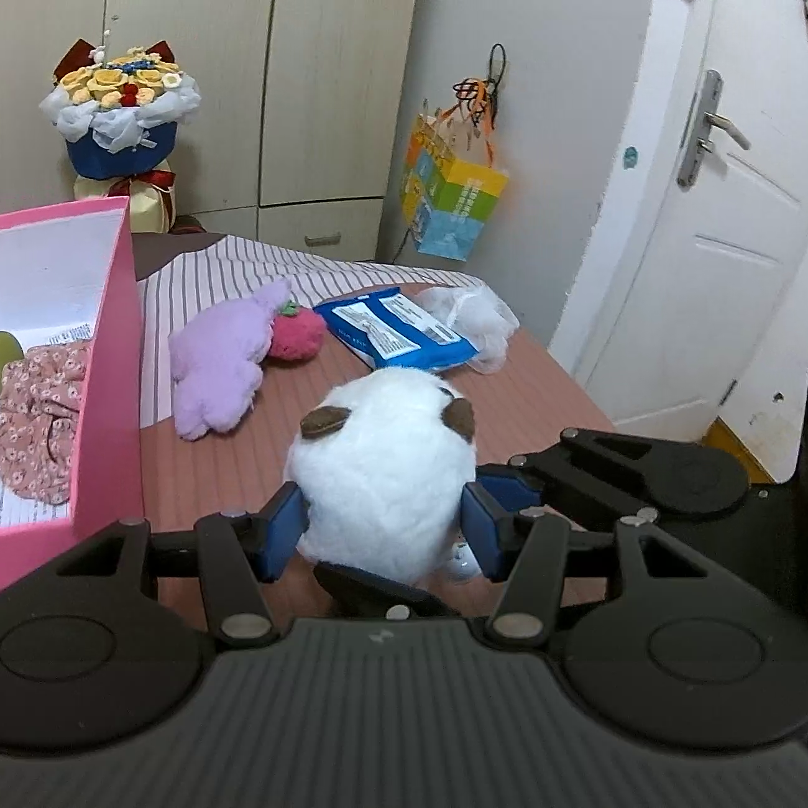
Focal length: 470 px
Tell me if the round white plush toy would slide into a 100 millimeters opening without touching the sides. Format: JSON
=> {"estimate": true}
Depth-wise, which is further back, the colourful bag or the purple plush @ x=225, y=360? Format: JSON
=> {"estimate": "colourful bag"}
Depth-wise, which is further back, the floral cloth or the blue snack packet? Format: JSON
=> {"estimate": "blue snack packet"}
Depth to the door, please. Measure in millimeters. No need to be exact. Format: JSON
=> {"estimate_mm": 712}
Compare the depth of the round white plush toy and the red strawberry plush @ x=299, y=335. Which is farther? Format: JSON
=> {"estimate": "red strawberry plush"}
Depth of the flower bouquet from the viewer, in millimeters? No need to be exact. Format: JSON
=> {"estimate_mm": 528}
